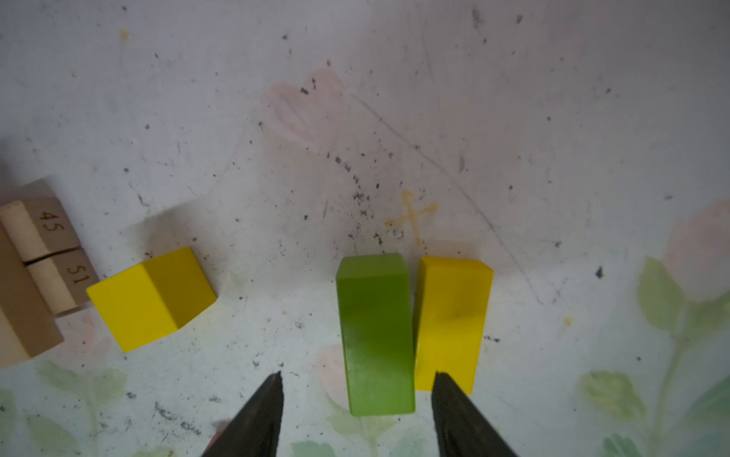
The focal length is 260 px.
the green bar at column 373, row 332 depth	10 centimetres
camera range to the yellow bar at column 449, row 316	12 centimetres
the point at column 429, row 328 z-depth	12 centimetres
